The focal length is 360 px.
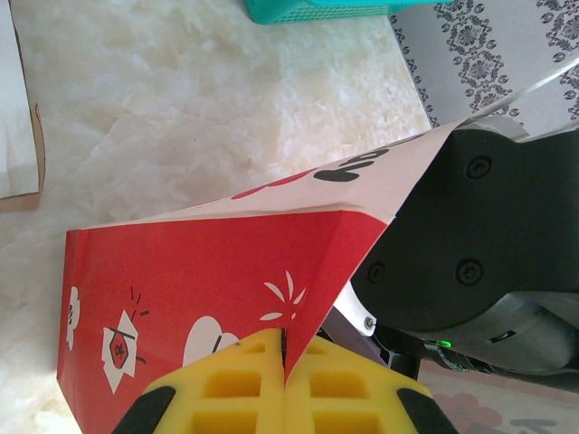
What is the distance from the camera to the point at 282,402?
0.198 feet

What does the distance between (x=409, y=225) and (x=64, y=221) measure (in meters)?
0.274

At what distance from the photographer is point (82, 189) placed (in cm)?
28.9

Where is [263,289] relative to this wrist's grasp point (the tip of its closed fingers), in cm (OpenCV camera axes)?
(-0.6, -1.5, 0.5)

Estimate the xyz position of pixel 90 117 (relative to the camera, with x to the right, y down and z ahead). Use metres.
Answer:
(-0.163, -0.087, 0.298)

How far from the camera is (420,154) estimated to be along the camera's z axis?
0.101 metres

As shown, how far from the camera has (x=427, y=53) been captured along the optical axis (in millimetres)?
645

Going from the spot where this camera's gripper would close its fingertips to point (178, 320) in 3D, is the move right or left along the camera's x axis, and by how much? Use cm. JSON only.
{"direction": "left", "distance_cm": 4.0}

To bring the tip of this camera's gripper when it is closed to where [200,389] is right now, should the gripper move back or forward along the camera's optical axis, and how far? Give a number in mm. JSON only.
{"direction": "back", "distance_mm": 29}

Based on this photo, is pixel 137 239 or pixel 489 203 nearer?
pixel 489 203

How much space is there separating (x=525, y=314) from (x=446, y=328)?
20 mm

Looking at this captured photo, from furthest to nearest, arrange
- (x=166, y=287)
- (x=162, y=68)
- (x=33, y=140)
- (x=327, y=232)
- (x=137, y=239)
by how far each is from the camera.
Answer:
(x=162, y=68) → (x=33, y=140) → (x=137, y=239) → (x=166, y=287) → (x=327, y=232)

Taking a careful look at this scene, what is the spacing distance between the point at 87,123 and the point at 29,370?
0.195 metres

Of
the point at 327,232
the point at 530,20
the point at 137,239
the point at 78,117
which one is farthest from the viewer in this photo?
the point at 530,20

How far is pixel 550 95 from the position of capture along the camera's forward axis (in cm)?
55.3

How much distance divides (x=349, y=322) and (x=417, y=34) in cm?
63.7

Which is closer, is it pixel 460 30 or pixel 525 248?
pixel 525 248

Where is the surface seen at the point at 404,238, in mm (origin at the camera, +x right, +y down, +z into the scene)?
(34, 5, 99)

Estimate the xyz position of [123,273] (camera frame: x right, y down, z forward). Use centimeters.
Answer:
(-7.8, 2.6, 17.3)

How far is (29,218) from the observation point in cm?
26.5

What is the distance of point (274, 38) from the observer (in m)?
0.430

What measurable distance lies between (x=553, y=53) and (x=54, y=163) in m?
0.668

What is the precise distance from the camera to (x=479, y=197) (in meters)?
0.085

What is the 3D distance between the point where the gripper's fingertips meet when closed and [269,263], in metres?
0.023

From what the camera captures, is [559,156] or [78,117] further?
[78,117]

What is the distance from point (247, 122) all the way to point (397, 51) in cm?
34.7

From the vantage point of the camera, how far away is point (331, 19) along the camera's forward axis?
497 mm
